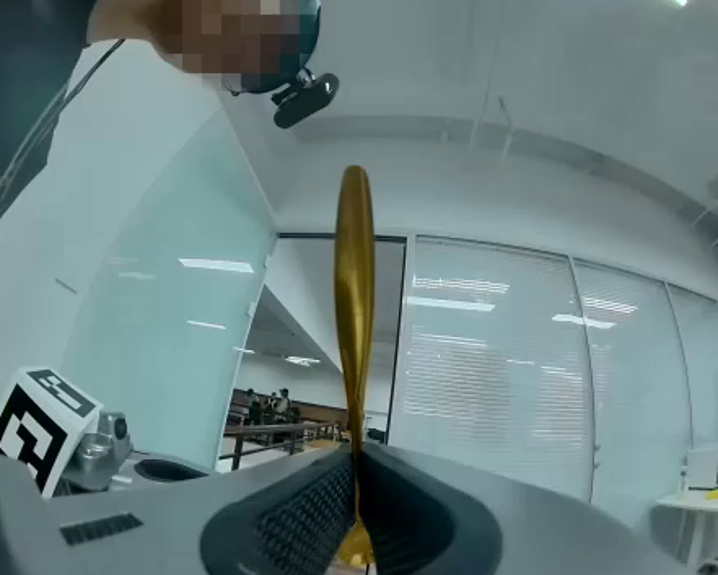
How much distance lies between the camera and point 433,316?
129.1 centimetres

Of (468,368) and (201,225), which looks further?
(468,368)

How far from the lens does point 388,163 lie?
2030 millimetres

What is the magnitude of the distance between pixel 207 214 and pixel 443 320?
4.183 feet

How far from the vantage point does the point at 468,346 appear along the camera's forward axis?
118.6 centimetres

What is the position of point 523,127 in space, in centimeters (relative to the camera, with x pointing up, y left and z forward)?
(132.9, -131.6, 164.3)

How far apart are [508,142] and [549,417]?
2014 mm

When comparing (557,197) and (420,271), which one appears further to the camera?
(557,197)

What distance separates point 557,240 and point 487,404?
1238 millimetres

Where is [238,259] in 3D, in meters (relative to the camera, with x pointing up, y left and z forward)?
(0.158, 0.637, 1.235)

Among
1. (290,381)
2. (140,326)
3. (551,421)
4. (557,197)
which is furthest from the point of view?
(290,381)

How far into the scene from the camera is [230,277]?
1.17m

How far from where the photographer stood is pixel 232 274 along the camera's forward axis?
118.4 centimetres

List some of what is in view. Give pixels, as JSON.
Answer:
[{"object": "thin golden spoon", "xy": [355, 289]}]

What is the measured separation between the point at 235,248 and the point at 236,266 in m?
0.09

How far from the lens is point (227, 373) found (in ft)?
3.68

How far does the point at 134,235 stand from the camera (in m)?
0.68

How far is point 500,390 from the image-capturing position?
1.05 meters
